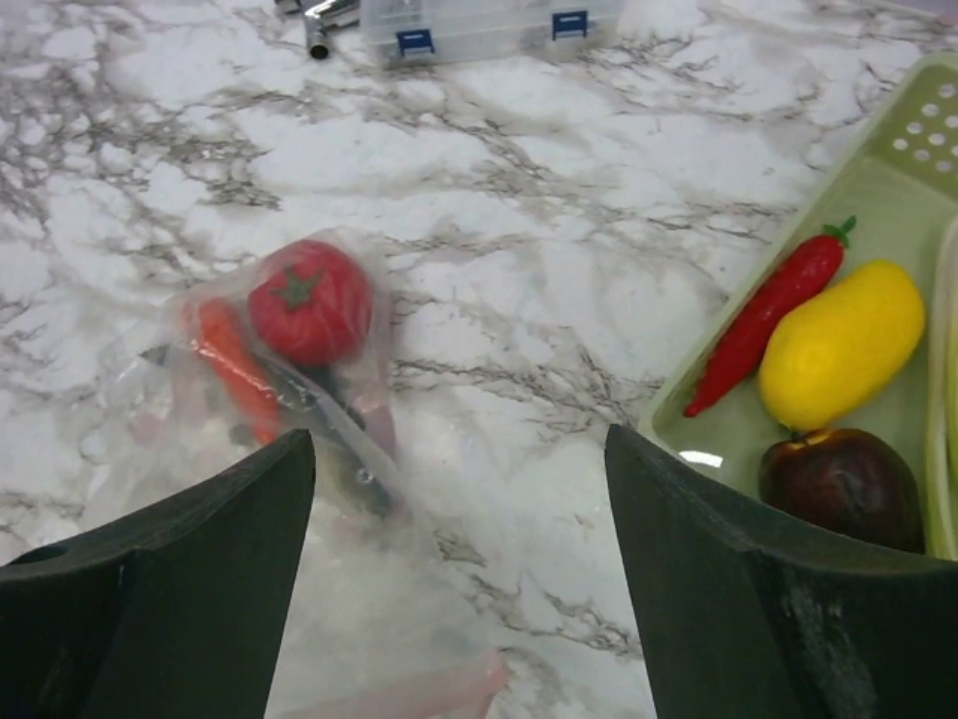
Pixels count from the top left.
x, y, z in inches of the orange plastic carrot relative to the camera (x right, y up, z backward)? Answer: (-6.6, 0.4, -14.7)
